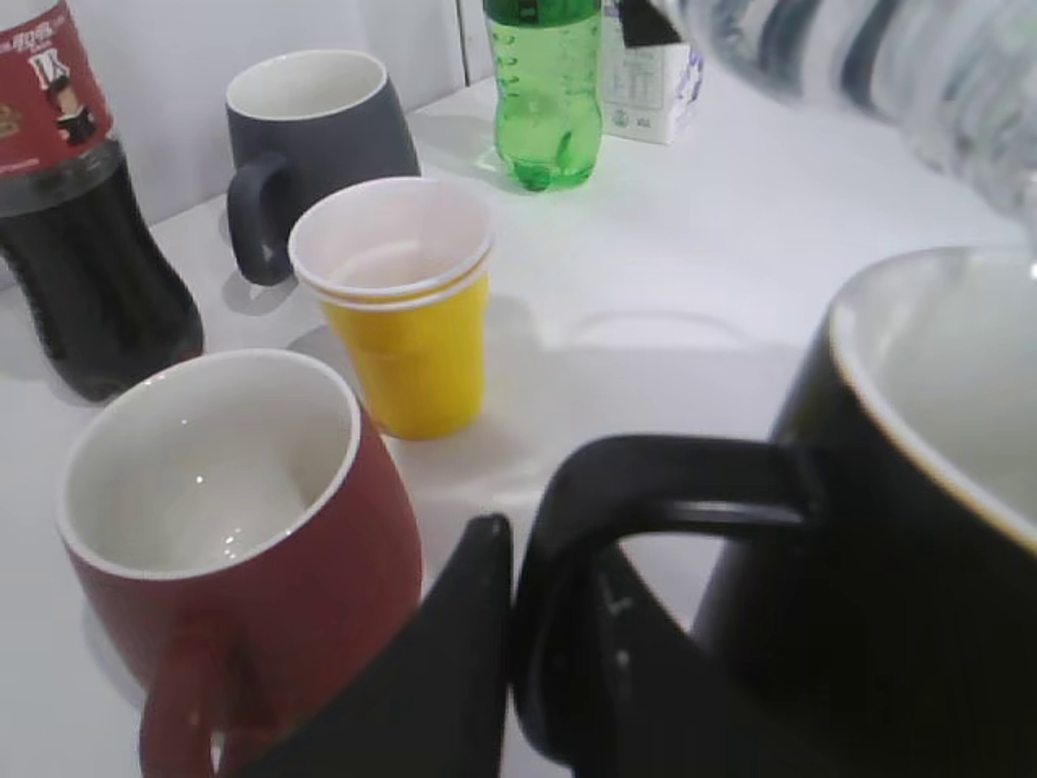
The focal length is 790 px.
For the yellow paper cup, the width is 5.7cm.
For the dark-grey mug at pixel column 310, row 136 versus the brown-red mug at pixel column 242, row 535, the deeper object is the dark-grey mug.
A string stretched from the yellow paper cup at pixel column 397, row 300 to the dark-grey mug at pixel column 310, row 136 would measure 13.0cm.
